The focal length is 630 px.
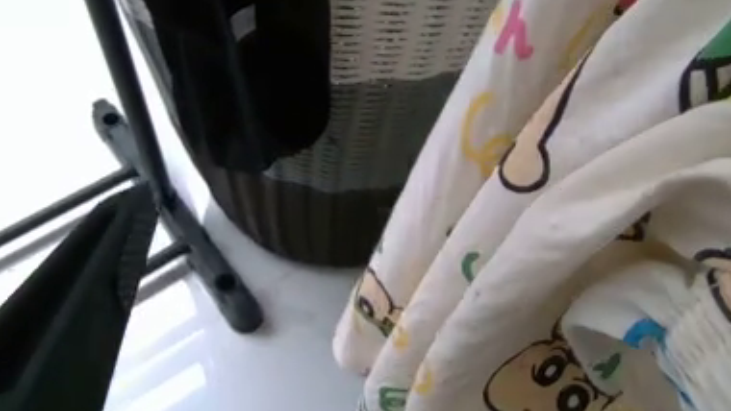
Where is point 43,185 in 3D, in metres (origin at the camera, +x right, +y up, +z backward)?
(-0.428, 0.026, -0.808)

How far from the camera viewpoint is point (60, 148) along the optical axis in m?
0.84

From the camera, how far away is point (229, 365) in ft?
2.35

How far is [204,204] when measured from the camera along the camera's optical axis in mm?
823

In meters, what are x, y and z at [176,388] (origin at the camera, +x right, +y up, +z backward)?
(-0.216, -0.208, -0.694)

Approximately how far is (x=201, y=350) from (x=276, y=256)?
155 millimetres

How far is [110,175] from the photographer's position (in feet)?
2.67

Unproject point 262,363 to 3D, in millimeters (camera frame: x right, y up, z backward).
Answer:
(-122, -186, -722)

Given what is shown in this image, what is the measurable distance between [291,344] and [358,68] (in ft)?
1.20

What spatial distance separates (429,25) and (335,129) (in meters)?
0.13

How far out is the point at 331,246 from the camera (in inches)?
29.90

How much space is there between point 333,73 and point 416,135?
12.7 cm

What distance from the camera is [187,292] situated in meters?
0.76

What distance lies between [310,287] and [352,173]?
20.3cm

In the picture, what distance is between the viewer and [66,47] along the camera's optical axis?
94.5 cm

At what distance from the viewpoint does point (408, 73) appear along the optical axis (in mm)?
545

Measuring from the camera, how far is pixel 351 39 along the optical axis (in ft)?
1.62

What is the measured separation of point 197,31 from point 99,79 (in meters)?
0.58
